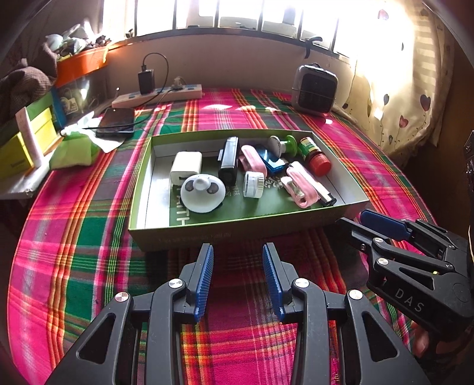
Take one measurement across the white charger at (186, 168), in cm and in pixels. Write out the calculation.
True span ≈ 3.3 cm
Endpoints: (171, 168), (201, 169)
Span in the image = √((201 - 171)² + (169 - 168)²) = 30 px
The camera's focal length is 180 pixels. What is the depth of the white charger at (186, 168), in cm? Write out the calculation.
Depth = focal length · true span / span in the image = 180 · 3.3 / 30 = 19.8 cm
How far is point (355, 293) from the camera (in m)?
0.063
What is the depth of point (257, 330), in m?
0.114
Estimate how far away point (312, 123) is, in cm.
38.0
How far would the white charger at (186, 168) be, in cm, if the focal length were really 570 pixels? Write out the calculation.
Depth = focal length · true span / span in the image = 570 · 3.3 / 30 = 62.7 cm
